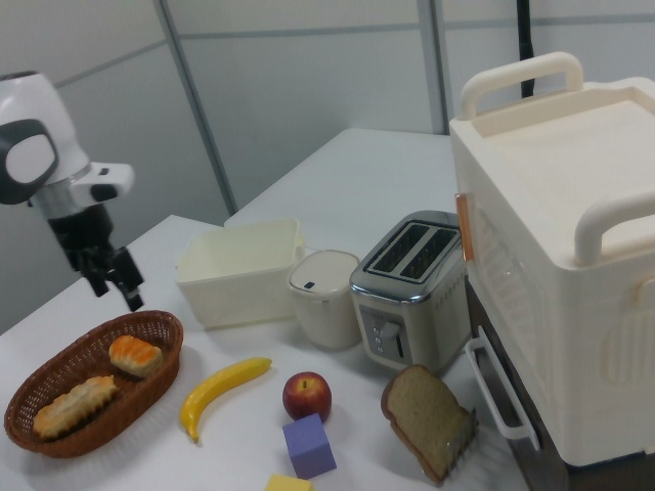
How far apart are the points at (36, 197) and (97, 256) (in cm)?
11.3
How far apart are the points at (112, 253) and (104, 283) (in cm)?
13.4
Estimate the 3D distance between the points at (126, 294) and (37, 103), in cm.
28.3
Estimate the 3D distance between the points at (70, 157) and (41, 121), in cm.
6.0
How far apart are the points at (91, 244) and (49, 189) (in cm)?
9.5
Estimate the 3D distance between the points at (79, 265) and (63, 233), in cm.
9.1
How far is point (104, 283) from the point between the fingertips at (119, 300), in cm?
4.6
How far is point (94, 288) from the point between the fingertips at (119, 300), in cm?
4.7
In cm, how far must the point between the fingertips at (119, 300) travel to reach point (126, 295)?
5.8
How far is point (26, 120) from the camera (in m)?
0.730
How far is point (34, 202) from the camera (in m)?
0.807
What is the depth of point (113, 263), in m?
0.838
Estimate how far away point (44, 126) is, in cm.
75.3
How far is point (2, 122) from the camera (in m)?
0.706
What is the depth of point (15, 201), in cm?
71.6
